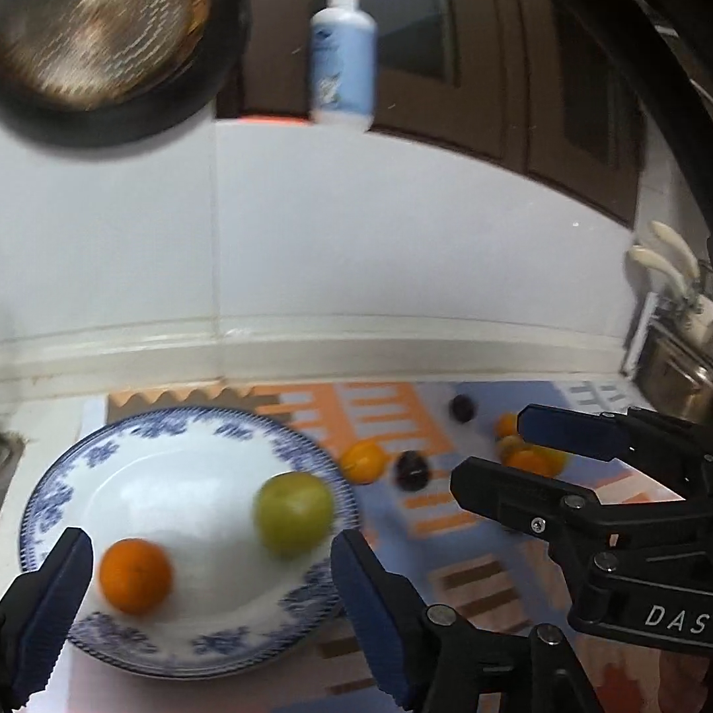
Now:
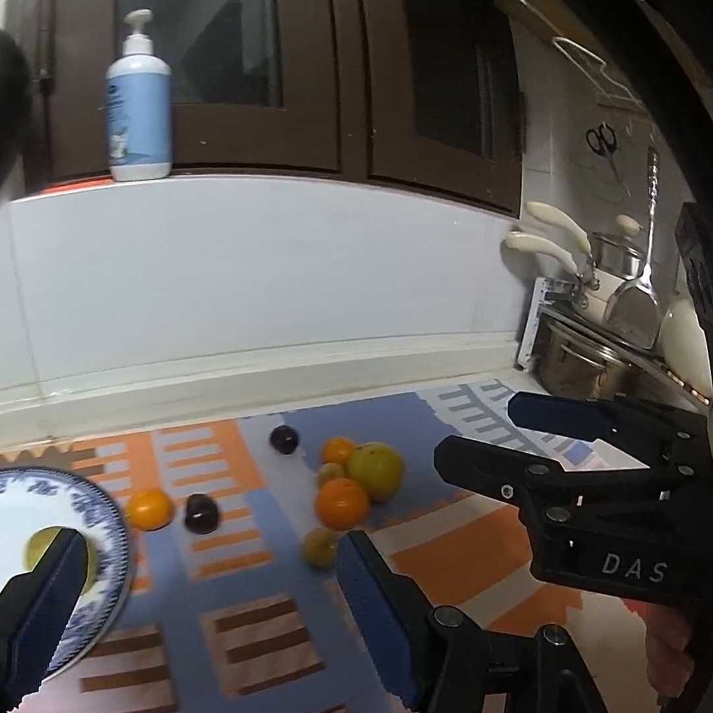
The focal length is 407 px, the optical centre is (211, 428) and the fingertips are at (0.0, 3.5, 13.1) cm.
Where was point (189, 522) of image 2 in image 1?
[401, 479]
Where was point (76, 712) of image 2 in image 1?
[322, 681]
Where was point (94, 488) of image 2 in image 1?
[298, 436]
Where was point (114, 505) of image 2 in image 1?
[326, 455]
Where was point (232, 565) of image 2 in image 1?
[445, 524]
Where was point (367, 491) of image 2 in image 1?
[544, 466]
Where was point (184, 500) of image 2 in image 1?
[394, 456]
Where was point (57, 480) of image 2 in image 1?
[250, 424]
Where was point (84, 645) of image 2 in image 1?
[331, 605]
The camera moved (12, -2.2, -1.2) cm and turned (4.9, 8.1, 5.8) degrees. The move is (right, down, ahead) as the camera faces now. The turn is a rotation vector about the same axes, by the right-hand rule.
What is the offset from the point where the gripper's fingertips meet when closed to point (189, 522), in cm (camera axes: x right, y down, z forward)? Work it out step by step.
Same point in image 1: (401, 479)
Lens distortion: too large to triangulate
Depth ≈ 28.8 cm
Right of the camera = (x - centre x) · depth / focal length = (189 - 211) · 28.8 / 407 = -1.6 cm
Down from the camera = (y - centre y) · depth / focal length = (522 - 428) · 28.8 / 407 = 6.7 cm
Offset = (right, down, depth) - fingertips = (-1.6, 6.7, 28.8) - (0.0, 3.5, 13.1) = (-1.6, 3.2, 15.7) cm
Is that point where the fingertips would close? no
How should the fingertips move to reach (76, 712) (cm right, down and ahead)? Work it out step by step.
Same point in image 1: (322, 681)
Lens distortion: too large to triangulate
Depth ≈ 17.8 cm
Right of the camera ≈ -7.5 cm
Down from the camera ≈ 15.8 cm
Offset = (right, down, depth) - fingertips = (-7.5, 15.8, 17.8) - (0.0, 3.5, 13.1) = (-7.5, 12.3, 4.7) cm
Is that point where the fingertips would close? no
